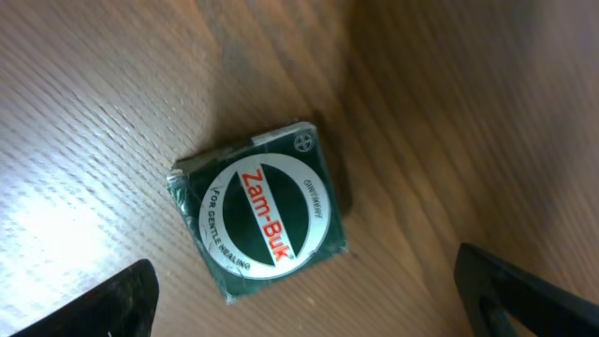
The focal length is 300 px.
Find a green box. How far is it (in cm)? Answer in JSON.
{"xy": [253, 193], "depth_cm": 12.0}
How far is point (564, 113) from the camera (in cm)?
19.2
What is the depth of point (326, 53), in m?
0.145
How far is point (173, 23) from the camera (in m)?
0.127
